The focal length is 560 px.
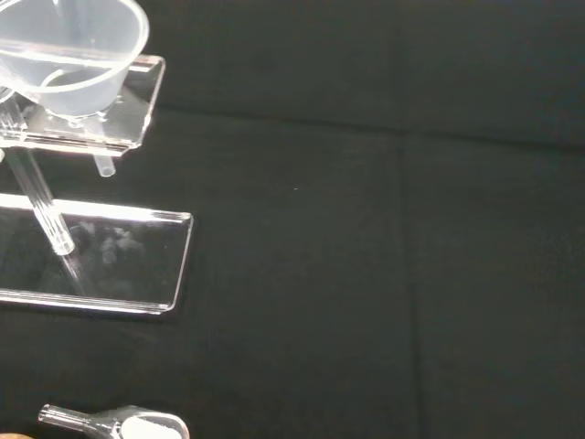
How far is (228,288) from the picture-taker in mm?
466

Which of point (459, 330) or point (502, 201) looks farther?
point (502, 201)

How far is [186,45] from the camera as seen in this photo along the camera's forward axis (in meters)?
0.646

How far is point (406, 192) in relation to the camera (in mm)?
543

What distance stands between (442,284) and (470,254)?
4.4 centimetres

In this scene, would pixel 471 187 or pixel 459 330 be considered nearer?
pixel 459 330

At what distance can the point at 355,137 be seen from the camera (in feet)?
1.906

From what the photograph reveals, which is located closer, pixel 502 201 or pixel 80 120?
pixel 80 120

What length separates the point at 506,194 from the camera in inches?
21.70

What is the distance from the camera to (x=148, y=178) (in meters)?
0.527

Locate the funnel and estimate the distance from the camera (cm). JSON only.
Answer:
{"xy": [72, 55], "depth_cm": 32.3}

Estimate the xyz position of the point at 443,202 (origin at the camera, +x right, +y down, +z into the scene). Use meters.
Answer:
(0.143, -0.017, 0.540)

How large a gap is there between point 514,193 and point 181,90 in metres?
0.359

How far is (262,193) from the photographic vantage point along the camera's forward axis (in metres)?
0.528

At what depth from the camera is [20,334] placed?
1.408ft

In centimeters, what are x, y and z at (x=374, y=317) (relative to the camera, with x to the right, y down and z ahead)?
(6.5, 8.1, 46.1)

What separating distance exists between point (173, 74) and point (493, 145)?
0.352 metres

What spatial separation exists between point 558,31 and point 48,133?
0.651m
